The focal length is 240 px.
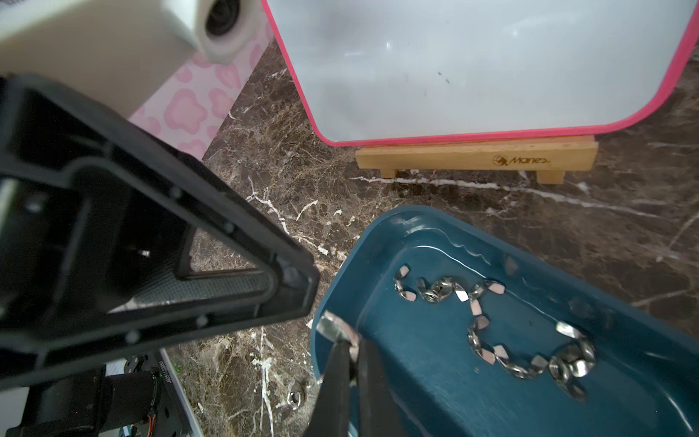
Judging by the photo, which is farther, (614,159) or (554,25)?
(614,159)

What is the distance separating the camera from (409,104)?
0.22 meters

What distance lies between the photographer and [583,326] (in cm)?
17.5

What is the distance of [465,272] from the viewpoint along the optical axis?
0.752 feet

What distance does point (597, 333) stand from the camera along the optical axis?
16.9cm

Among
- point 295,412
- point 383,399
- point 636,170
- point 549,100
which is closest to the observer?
point 383,399

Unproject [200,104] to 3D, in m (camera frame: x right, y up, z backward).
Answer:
(-0.337, 0.246, -0.561)

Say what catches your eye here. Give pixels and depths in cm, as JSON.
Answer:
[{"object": "wooden stand", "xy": [477, 154], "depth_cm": 20.4}, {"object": "pink-rimmed whiteboard", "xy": [473, 67], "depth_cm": 18.2}, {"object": "storage box", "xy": [435, 397], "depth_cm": 21.0}]

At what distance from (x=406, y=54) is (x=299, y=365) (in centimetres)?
31.3

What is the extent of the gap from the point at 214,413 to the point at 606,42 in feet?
1.64

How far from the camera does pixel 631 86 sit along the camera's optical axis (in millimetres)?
152

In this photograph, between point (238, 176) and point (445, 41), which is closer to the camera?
point (445, 41)

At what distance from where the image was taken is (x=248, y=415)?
0.30 m

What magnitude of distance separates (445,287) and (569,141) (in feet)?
0.46

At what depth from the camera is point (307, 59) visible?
9.30 inches

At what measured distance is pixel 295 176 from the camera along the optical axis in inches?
15.33

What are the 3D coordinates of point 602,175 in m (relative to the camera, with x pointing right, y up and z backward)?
(0.217, 0.035, -0.207)

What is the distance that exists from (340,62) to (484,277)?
224mm
